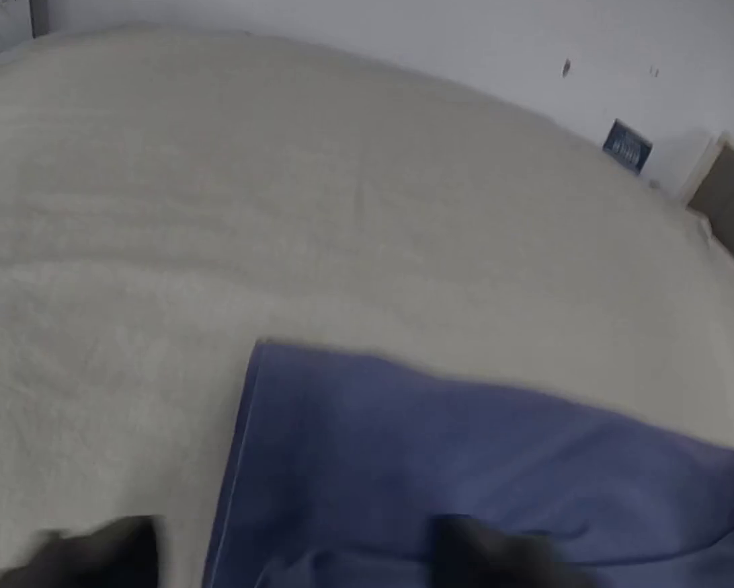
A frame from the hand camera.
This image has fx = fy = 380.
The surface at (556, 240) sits 15.2 inches from the camera.
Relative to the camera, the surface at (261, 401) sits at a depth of 6.5 inches.
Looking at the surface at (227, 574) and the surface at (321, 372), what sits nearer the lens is the surface at (227, 574).
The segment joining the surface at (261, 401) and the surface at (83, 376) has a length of 3.6 inches.
